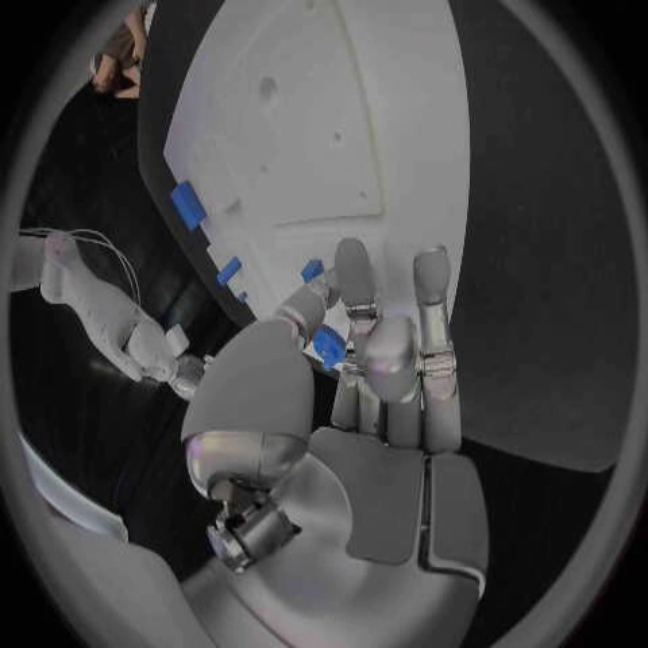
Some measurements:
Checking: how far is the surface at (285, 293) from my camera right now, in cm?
In camera coordinates, the surface at (285, 293) has a depth of 24.5 cm.

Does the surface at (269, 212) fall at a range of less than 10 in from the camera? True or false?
true

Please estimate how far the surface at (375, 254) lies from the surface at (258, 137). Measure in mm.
The distance separating the surface at (375, 254) and the surface at (258, 137) is roughly 116 mm.

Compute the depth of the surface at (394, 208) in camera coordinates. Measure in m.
Looking through the camera, the surface at (394, 208) is about 0.099 m away.

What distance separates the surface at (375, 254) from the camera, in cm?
Along the camera's viewing axis, the surface at (375, 254) is 12.1 cm out.

